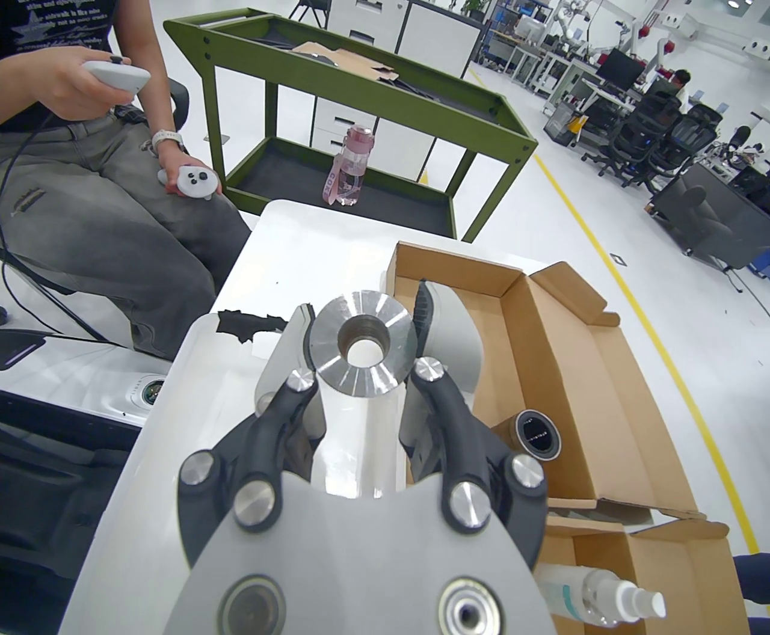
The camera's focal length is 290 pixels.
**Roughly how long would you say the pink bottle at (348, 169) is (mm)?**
227mm

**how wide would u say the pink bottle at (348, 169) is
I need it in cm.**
9.9cm

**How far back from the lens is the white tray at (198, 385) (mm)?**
311mm

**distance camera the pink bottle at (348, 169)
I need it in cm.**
81.4cm

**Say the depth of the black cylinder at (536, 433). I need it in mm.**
300mm

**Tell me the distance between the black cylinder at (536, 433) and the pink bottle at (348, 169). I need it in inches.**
30.6in

